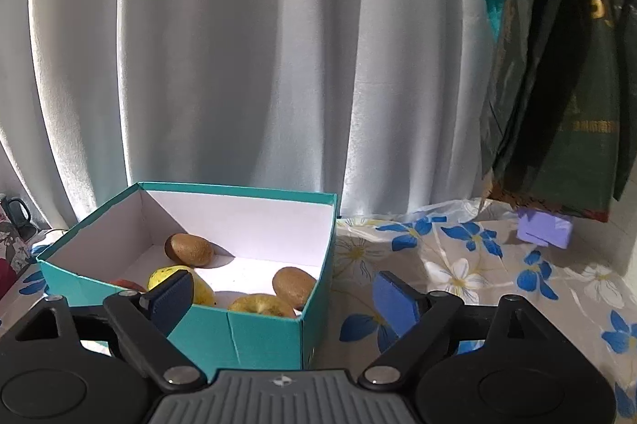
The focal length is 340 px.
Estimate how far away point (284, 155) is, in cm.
52.2
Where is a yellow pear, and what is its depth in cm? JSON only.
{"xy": [205, 292], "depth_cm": 35.6}
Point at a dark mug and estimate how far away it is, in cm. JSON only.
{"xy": [16, 209], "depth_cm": 53.4}
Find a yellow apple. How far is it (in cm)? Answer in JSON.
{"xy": [262, 304], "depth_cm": 30.6}
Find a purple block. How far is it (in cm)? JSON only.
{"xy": [545, 230], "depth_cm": 32.7}
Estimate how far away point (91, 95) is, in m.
0.439
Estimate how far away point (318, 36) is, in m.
0.430
